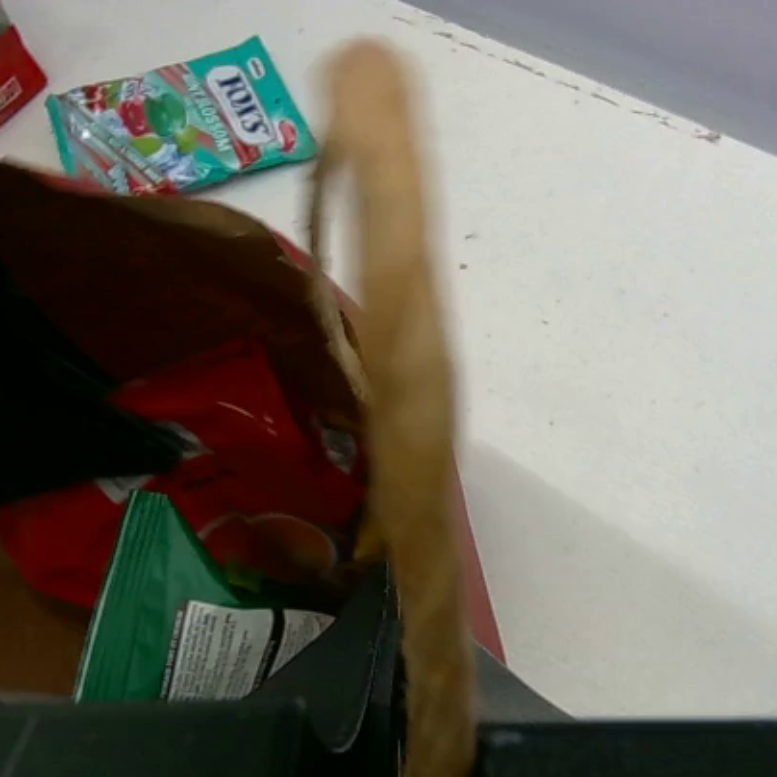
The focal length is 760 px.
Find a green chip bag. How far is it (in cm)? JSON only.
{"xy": [174, 635], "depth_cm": 19.9}
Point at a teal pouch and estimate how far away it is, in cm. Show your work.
Position in the image: (195, 124)
Opposite edges: (61, 161), (288, 95)
Span in the image = √((288 - 61)² + (161 - 95)²) = 236 px
Physical span ≈ 17.9 cm
Depth = focal length · physical span / span in the image = 760 · 17.9 / 236 = 57.6 cm
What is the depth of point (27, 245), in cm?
19.1
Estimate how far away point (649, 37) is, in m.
0.57
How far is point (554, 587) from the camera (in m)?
0.42
